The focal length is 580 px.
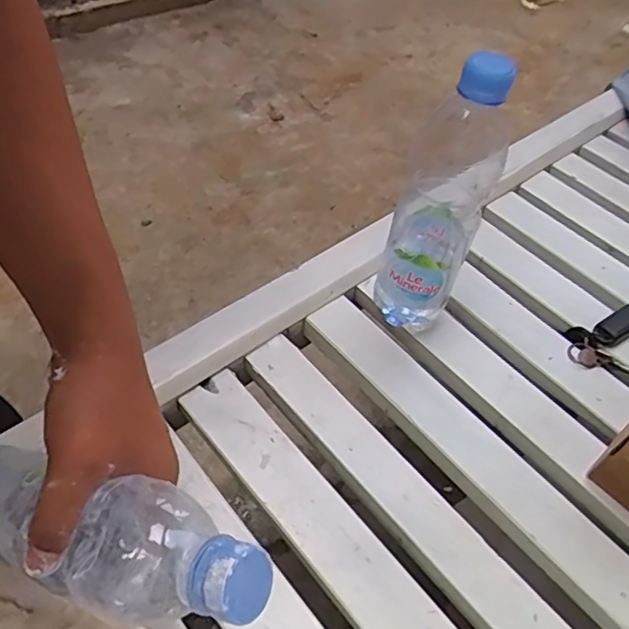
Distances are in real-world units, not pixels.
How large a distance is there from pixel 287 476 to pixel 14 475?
0.187 meters

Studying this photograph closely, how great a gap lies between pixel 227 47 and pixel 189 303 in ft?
3.006

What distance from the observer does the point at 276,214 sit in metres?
1.182

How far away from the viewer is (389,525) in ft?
1.396

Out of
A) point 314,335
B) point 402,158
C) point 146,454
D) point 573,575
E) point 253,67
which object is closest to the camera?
point 146,454

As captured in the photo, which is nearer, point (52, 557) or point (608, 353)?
point (52, 557)

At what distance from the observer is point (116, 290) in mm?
304

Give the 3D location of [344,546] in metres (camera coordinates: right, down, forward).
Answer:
(0.021, 0.163, 0.403)

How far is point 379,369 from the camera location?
500mm

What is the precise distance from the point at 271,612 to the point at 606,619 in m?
0.230

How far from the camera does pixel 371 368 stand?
498 mm

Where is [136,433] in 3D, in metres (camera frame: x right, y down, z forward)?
(-0.094, 0.062, 0.302)

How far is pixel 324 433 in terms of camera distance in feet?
1.500

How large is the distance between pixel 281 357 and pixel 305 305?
0.058m

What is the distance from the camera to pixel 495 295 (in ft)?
1.892

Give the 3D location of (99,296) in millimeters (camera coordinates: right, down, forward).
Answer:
(-112, -9, 299)

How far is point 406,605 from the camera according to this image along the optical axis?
383 mm

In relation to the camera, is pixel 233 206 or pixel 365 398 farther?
pixel 233 206

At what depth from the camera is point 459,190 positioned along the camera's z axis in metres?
0.457

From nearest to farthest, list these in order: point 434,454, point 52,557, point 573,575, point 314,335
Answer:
point 52,557 → point 573,575 → point 434,454 → point 314,335

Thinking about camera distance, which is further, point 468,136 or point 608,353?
point 608,353

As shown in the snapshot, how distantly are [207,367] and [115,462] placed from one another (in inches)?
7.93

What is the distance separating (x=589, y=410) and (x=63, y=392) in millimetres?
422
